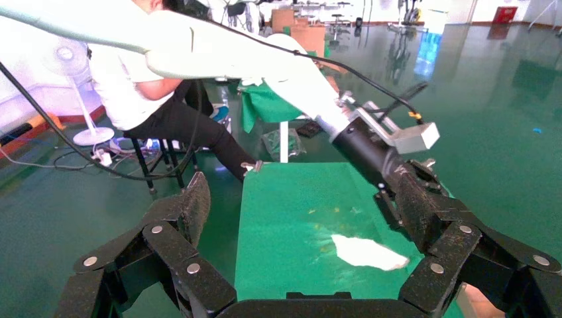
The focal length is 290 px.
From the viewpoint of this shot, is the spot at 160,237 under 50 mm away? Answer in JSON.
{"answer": false}
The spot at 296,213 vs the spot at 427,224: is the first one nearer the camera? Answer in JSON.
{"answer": false}
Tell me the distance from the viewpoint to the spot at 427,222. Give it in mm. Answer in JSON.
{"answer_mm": 114}
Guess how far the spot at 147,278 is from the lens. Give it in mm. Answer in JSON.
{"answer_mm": 95}
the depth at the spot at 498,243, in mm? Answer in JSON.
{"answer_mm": 92}
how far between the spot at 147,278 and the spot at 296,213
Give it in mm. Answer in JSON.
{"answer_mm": 619}
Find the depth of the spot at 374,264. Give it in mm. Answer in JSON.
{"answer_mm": 579}
